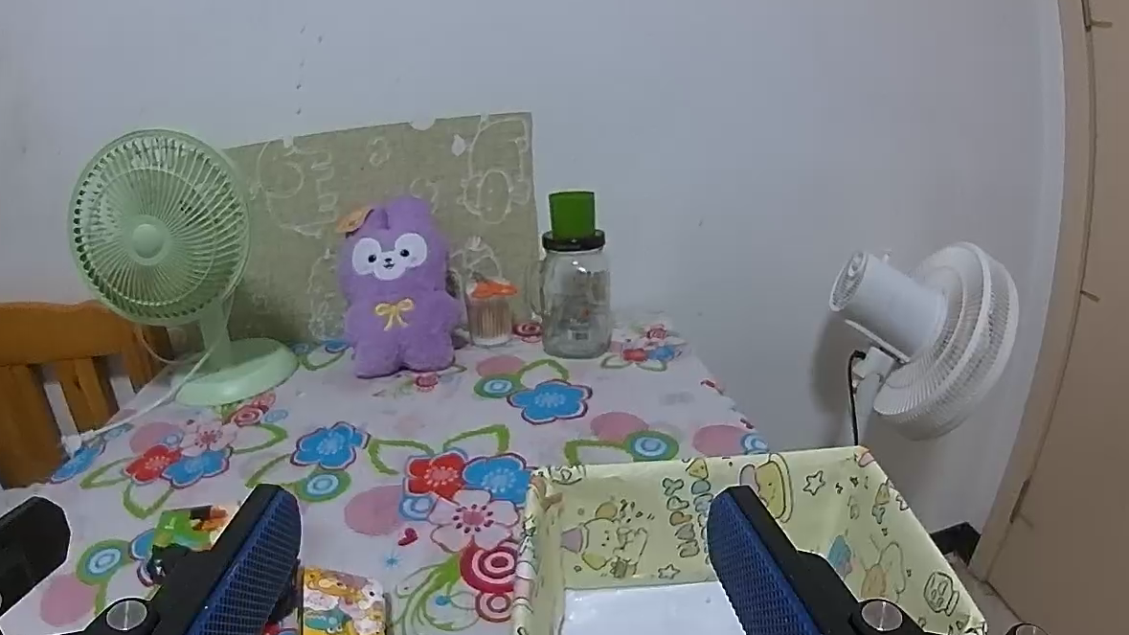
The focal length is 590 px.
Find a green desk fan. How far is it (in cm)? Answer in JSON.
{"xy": [158, 203], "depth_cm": 51.6}
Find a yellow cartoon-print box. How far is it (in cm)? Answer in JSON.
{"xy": [599, 527], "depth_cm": 31.2}
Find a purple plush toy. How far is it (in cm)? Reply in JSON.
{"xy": [392, 268], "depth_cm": 67.8}
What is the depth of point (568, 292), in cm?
66.1
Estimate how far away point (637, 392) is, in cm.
59.0
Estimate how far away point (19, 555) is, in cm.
9.6
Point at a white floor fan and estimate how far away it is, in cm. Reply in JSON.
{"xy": [939, 324], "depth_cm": 63.0}
